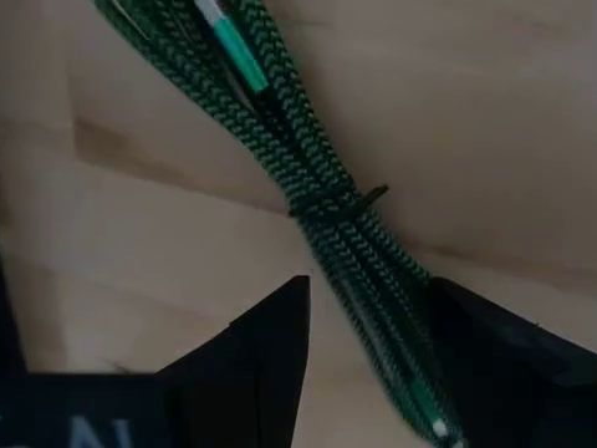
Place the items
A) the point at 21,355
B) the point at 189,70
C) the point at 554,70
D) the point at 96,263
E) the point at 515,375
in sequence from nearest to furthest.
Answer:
the point at 515,375, the point at 554,70, the point at 189,70, the point at 96,263, the point at 21,355

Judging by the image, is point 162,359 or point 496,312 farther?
point 162,359

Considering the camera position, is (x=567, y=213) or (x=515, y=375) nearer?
(x=515, y=375)

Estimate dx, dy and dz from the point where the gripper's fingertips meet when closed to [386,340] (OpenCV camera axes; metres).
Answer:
(0.005, 0.014, 0.007)

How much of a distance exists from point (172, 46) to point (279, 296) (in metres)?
0.07

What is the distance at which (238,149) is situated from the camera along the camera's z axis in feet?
0.38

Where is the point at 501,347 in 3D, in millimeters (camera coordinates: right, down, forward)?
(35, 21, 65)

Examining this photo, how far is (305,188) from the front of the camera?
10.6 cm

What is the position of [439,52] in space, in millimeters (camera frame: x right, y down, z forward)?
(32, -39, 89)

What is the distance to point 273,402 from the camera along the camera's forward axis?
67mm

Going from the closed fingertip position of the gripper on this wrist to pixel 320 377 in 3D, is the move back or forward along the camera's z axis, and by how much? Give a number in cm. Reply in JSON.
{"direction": "forward", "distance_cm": 3.6}

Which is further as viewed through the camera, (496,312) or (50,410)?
(496,312)

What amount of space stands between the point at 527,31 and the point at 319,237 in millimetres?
68

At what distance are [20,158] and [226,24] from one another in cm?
9.6

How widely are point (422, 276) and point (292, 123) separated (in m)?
0.05

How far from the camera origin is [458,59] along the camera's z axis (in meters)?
0.09

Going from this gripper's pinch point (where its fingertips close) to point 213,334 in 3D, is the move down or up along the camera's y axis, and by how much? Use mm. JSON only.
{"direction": "down", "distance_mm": 21}

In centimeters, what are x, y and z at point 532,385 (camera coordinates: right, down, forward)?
(3.5, 2.4, 5.7)

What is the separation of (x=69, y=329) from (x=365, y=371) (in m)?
0.13

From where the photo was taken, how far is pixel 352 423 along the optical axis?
14.9 centimetres

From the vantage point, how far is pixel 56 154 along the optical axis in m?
0.14

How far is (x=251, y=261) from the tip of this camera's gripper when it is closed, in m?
0.04

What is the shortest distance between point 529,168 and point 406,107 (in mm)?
33

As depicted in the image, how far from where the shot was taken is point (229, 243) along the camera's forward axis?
13.2cm

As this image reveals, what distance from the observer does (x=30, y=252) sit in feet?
0.55

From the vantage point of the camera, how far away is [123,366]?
180 mm

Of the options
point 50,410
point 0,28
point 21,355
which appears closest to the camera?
point 50,410
